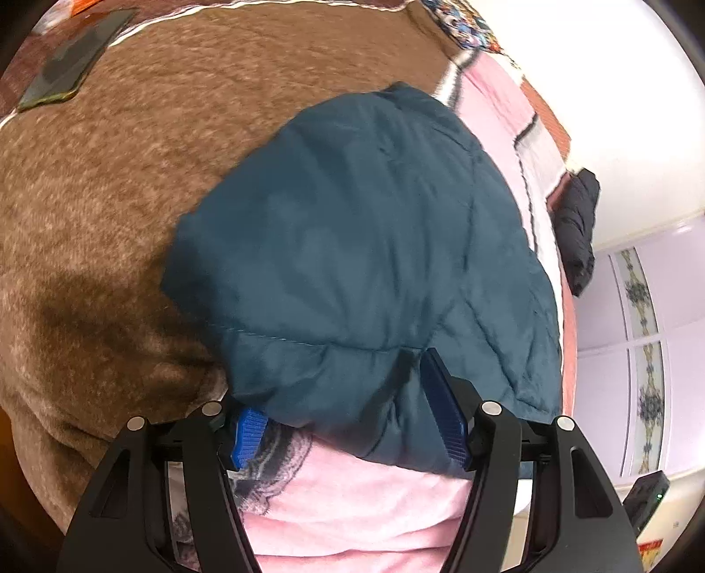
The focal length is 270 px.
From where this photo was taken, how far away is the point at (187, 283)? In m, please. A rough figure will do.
0.07m
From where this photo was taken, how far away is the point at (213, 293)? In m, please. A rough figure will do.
0.07m
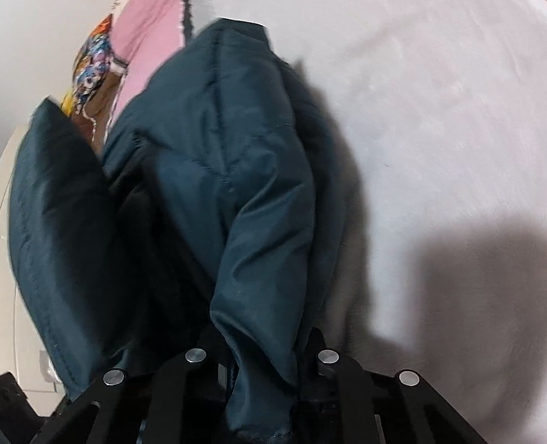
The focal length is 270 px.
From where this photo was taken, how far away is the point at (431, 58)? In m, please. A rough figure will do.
0.10m
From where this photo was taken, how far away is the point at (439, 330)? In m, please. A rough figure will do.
0.08m
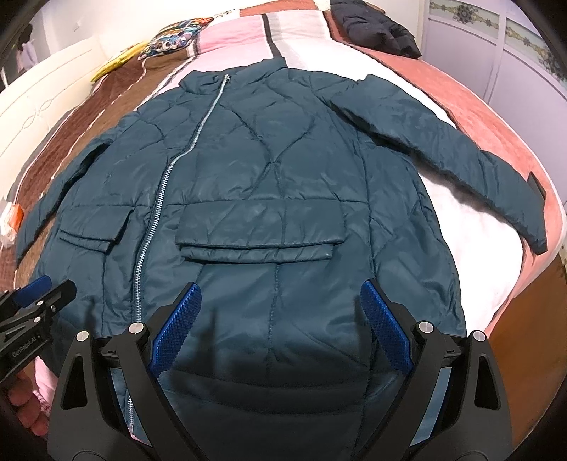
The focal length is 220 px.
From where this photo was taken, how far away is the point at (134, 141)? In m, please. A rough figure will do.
0.25m
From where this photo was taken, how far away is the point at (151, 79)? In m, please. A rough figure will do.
0.64m
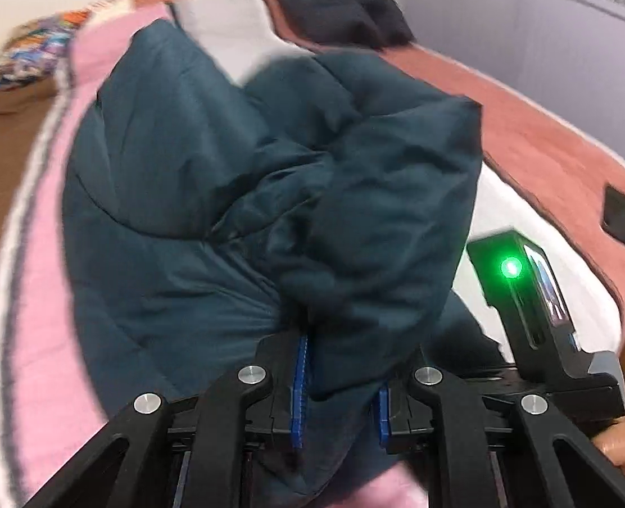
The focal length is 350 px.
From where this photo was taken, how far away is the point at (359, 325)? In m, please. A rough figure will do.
0.09m
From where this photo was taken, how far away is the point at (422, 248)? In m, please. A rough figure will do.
0.09m
